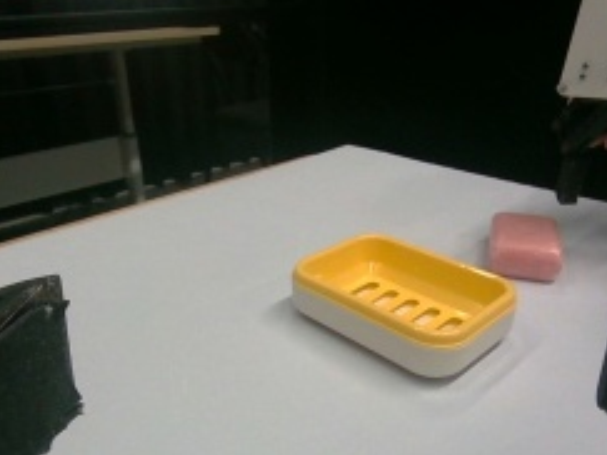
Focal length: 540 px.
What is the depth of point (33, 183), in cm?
177.2
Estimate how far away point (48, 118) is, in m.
1.957
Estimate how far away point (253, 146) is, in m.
2.681
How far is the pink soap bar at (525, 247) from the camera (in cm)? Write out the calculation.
Actual span ≈ 5.1 cm
Edge pixels: (490, 247), (560, 247)
Span in pixels = 560 - 490 = 70 px
Distance = focal length · actual span / span in pixels = 540 · 5.1 / 70 = 39.3 cm
